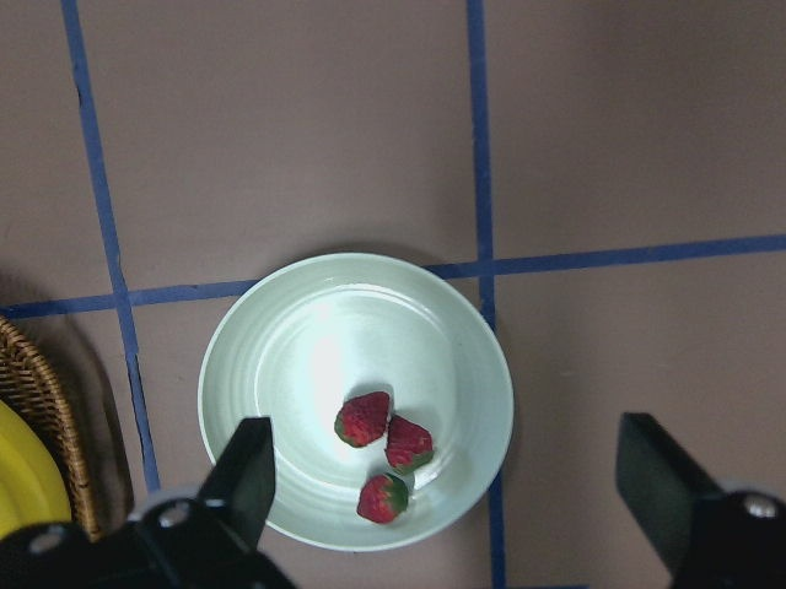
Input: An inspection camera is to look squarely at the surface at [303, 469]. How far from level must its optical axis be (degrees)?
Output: 81°
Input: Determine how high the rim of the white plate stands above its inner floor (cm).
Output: 2.0 cm
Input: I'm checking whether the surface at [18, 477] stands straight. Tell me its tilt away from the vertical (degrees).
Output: 79°
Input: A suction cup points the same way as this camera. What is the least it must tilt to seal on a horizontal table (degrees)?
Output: 13°
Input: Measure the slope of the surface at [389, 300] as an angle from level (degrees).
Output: 17°
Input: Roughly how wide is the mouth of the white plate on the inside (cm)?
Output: 18.8 cm
